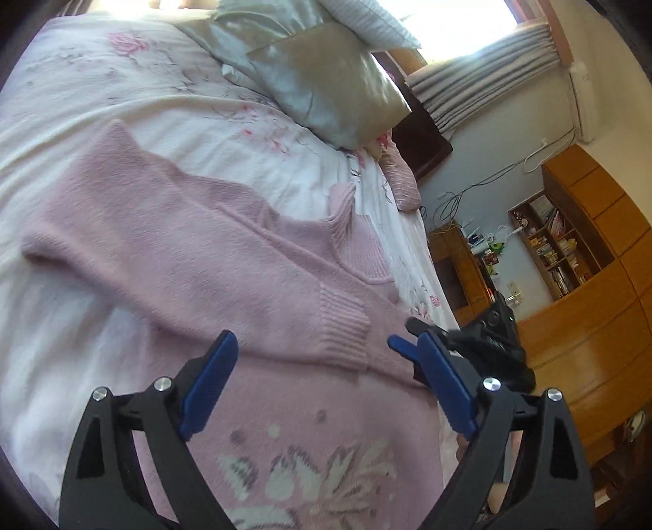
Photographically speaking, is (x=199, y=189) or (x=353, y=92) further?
(x=353, y=92)

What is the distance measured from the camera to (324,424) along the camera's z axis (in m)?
0.197

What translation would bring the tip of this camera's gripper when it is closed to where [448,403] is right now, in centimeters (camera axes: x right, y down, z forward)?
(4.6, 1.6, -5.4)

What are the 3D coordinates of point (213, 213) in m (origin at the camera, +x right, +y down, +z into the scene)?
(-0.104, -0.050, 0.207)

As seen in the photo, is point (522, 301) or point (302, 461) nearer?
point (302, 461)

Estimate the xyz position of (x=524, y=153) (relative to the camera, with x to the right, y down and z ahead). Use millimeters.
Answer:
(1866, -1099, 1642)

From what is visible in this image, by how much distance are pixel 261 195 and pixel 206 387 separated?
0.881 ft

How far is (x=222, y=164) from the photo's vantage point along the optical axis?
272 millimetres

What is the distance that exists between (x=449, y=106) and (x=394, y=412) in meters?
1.860

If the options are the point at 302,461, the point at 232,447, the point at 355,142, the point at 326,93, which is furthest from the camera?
the point at 355,142

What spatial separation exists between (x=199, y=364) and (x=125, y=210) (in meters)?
0.136

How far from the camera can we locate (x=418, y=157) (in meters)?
1.686

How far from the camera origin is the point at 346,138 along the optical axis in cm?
66.9

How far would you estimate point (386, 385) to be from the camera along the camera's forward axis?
30.7 centimetres

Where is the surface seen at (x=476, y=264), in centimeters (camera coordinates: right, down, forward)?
(135.9, -3.8, 200.4)

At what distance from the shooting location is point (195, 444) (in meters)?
0.111

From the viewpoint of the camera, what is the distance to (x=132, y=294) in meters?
0.122

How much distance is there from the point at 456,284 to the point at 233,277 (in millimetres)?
2270

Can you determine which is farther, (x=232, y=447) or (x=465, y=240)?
(x=465, y=240)

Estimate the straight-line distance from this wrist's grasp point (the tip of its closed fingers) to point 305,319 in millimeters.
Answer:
115

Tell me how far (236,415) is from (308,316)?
12.5 centimetres

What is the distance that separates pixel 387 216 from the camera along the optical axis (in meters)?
0.771

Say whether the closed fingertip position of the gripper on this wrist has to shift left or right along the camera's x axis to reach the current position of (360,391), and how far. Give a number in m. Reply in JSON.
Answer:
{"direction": "right", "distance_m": 0.037}

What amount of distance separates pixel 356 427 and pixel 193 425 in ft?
0.697

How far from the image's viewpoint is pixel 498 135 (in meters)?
1.558

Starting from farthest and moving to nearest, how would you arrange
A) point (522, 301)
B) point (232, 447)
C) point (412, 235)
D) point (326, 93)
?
point (522, 301) > point (412, 235) > point (326, 93) > point (232, 447)

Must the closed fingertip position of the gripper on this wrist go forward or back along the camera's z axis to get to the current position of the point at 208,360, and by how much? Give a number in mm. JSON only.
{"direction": "back", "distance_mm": 46}
